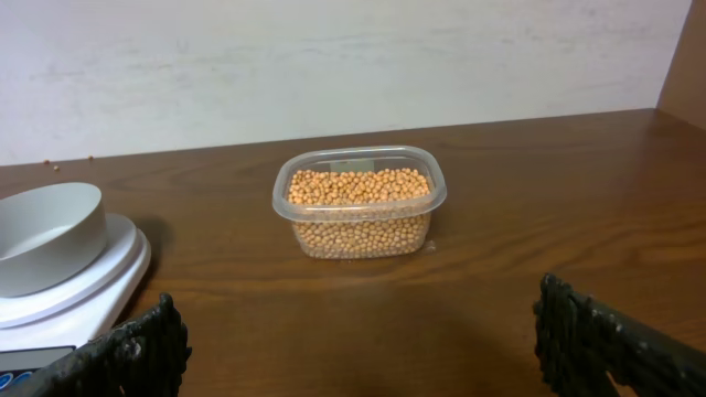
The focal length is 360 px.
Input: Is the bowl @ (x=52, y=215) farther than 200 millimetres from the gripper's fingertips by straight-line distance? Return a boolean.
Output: True
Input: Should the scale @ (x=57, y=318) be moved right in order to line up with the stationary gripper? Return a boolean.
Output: True
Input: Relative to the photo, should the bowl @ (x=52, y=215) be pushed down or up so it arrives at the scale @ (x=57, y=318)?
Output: Down
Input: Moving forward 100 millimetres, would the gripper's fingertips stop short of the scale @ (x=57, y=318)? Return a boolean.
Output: True
